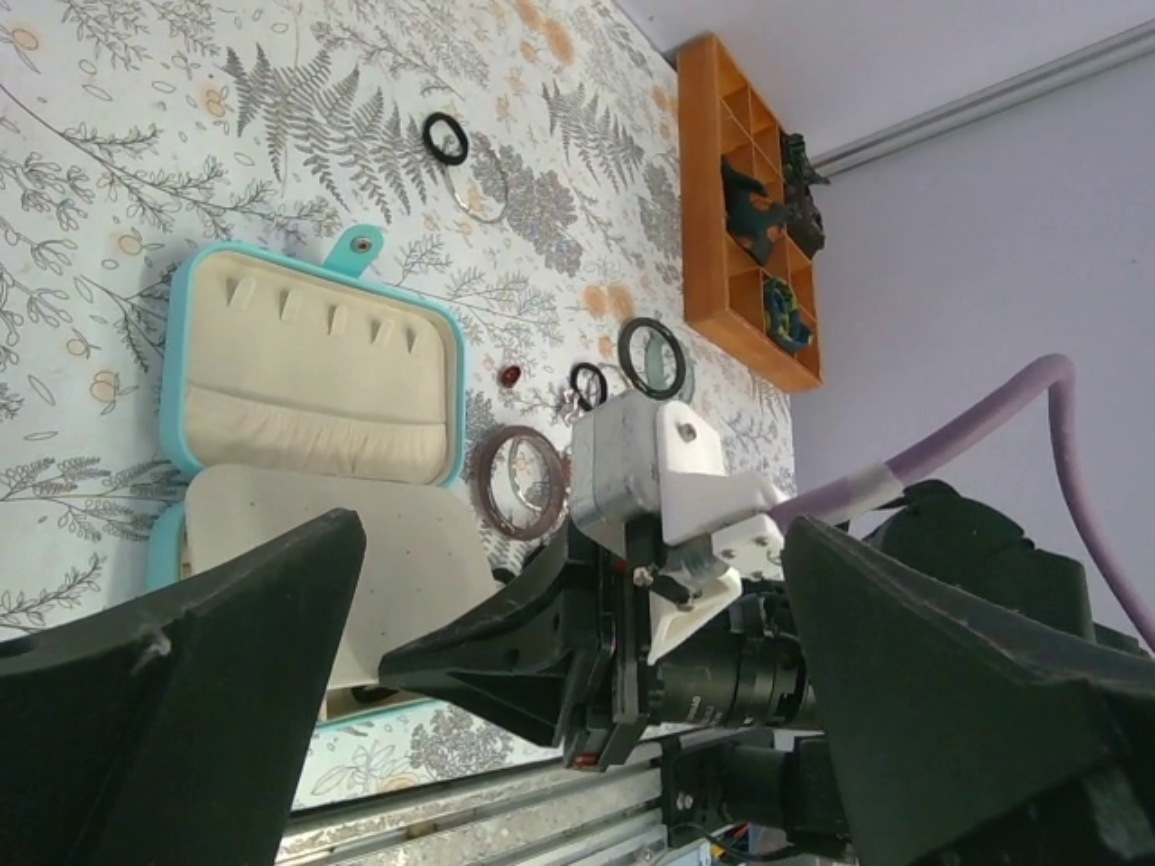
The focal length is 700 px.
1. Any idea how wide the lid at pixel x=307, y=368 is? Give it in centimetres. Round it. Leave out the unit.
10
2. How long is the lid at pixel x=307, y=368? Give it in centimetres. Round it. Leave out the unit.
16
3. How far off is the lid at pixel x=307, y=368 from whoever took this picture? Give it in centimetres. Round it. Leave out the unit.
34
